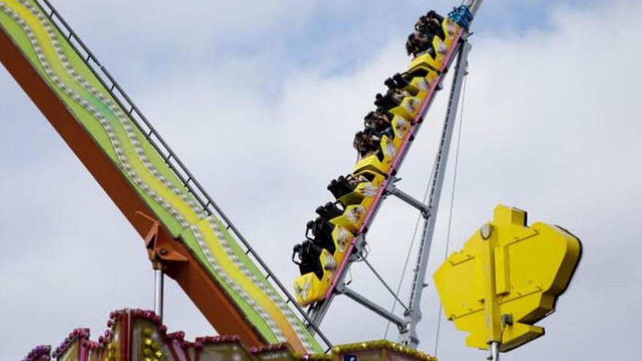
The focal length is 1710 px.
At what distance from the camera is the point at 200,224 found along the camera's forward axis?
23.2m

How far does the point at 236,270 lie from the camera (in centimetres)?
2291

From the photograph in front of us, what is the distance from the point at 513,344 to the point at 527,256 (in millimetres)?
1003

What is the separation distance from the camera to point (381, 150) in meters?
33.9

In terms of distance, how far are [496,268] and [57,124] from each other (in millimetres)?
8087

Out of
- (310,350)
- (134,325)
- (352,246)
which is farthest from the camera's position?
(352,246)

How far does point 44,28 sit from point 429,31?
14.2 m

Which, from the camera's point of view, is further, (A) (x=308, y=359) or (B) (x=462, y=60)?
(B) (x=462, y=60)

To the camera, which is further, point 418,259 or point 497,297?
point 418,259

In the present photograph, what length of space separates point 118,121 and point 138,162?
67 cm

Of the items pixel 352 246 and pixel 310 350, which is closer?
pixel 310 350

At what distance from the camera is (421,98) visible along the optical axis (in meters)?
35.2

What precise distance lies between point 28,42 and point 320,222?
31.4ft

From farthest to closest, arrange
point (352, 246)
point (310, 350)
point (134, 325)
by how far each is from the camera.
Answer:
1. point (352, 246)
2. point (310, 350)
3. point (134, 325)

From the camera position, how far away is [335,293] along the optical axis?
31531mm

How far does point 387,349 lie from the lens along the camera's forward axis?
1758 cm

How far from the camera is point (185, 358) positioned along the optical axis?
17.3m

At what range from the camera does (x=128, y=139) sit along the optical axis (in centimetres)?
2353

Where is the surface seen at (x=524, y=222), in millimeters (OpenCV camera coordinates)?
(2178, 444, 18250)

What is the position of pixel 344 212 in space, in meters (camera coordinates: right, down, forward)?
(0.45, 0.61, 32.50)

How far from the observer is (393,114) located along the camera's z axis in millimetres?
34688

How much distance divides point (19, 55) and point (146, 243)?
3402mm

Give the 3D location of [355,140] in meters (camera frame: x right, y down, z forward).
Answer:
(0.70, -0.81, 34.31)
